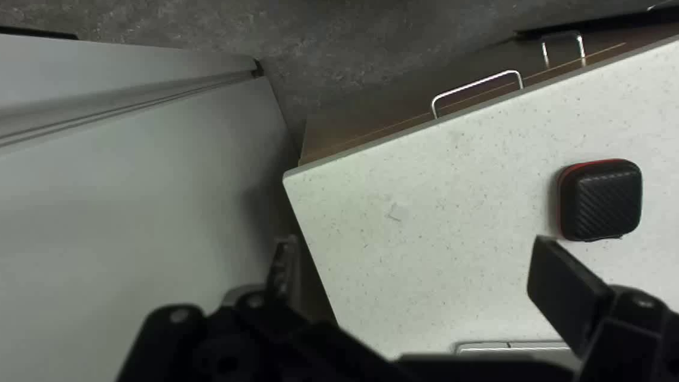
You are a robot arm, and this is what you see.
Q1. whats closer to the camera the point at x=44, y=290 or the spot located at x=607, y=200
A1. The point at x=44, y=290

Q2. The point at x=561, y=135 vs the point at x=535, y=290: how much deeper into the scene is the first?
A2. Roughly 26.2 cm

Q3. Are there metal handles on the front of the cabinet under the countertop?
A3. Yes, there are metal handles on the cabinet front.

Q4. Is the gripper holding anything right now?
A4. No, the gripper's jaws are open and don't appear to be holding anything.

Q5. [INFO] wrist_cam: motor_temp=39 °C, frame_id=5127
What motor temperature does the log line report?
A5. The log line reports a motor temperature of 39 °C.

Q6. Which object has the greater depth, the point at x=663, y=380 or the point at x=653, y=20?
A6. The point at x=653, y=20

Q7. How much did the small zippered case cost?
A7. I can't tell its price from the photo.

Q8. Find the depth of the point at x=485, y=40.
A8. Roughly 127.1 cm

